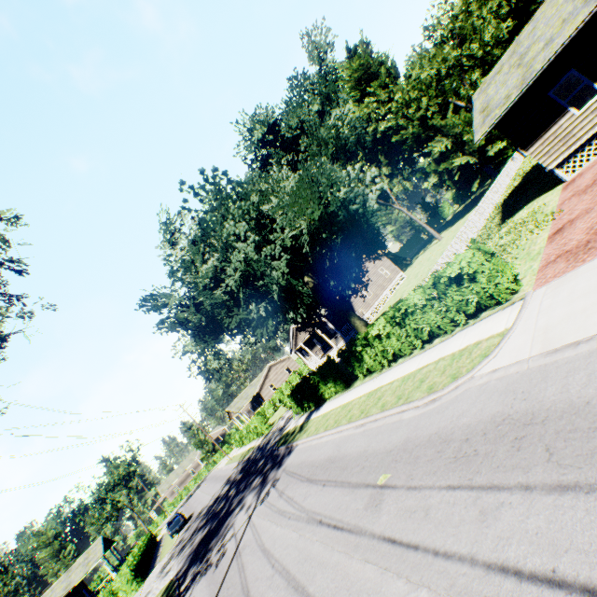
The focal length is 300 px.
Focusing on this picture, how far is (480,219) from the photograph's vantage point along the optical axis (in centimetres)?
2362

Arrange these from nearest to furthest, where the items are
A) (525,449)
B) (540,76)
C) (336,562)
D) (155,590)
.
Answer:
1. (525,449)
2. (336,562)
3. (540,76)
4. (155,590)

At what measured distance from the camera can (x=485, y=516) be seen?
459 centimetres

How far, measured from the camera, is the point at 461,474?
5.65m

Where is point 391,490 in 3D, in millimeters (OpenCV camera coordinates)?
(2204, 4553, 7090)

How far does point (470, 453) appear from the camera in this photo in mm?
5855

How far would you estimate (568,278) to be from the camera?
7.77 metres

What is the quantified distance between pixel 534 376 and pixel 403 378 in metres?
6.05

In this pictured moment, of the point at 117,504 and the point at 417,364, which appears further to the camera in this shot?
the point at 117,504

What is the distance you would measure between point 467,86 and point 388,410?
39720 mm

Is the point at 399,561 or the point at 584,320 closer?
the point at 399,561

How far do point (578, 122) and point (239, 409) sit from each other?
55.7 m

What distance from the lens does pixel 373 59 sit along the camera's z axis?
119 feet

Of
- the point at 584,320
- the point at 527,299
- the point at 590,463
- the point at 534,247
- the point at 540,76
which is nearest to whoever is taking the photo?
the point at 590,463

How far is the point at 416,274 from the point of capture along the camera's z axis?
113 feet

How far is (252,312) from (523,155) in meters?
39.3

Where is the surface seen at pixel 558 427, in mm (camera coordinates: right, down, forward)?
(4117, 2047, 4730)

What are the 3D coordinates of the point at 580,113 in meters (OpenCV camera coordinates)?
(12.17, -7.99, 12.88)

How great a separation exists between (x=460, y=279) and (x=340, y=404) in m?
10.1

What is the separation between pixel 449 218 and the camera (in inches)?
2363

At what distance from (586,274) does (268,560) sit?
12.2 m

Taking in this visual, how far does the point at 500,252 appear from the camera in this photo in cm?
1445
